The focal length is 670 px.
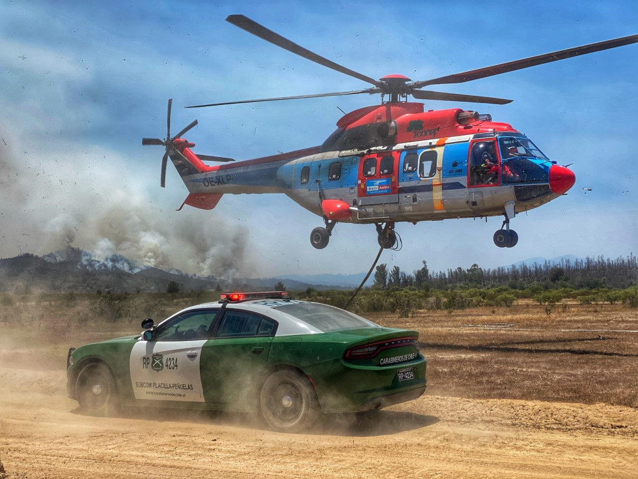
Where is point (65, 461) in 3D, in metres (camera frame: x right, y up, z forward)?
(-2.47, -2.16, 6.55)

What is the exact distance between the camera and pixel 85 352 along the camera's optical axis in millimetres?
9273

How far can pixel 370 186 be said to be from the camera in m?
18.8

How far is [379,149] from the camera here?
1869 cm

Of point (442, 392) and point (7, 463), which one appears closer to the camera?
point (7, 463)

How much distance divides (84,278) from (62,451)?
70.3 meters

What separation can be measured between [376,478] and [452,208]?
12.6 metres

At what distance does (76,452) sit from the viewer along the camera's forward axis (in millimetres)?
6883

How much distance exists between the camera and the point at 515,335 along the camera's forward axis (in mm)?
20609

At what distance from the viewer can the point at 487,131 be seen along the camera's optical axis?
17281 millimetres

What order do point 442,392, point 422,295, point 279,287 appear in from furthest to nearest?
point 422,295
point 279,287
point 442,392

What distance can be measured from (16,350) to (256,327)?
1132 centimetres

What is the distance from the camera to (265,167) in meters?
22.1

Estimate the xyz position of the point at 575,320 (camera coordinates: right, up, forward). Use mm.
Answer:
(10152, -3191, 26594)

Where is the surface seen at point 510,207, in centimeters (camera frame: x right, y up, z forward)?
(487, 81, 1709)

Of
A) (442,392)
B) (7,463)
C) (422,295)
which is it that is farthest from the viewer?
(422,295)

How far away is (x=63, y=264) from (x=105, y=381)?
203ft

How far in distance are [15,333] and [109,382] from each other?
15.4m

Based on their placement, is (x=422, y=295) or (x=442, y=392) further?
(x=422, y=295)

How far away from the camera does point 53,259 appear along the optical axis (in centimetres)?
7081

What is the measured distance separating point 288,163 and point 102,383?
13.0 m

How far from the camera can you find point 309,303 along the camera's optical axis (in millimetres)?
8984

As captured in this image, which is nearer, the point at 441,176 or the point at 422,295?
the point at 441,176
